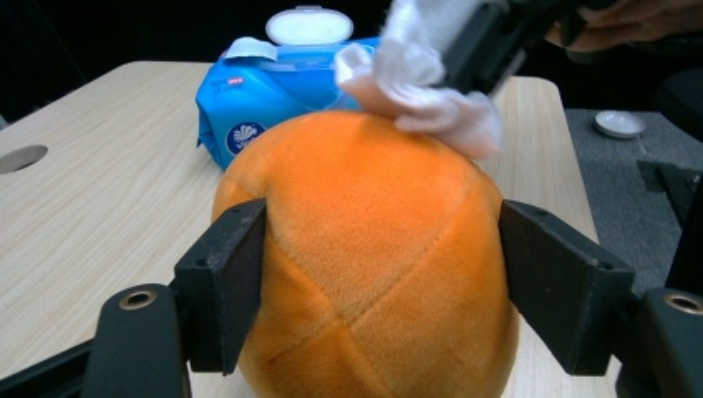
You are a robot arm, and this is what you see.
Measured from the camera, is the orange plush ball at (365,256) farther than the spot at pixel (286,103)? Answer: nope
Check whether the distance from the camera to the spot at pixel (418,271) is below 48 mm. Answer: nope
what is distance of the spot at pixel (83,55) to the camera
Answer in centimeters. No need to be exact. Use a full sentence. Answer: Seen from the camera, the spot at pixel (83,55) lies at a depth of 124 cm.
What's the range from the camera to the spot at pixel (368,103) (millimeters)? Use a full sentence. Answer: In camera coordinates, the spot at pixel (368,103) has a depth of 98 mm.
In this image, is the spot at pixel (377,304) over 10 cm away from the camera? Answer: nope
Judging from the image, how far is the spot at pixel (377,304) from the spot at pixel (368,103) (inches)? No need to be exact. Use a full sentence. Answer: The real-world distance between the spot at pixel (377,304) and the spot at pixel (368,103) is approximately 2 in.
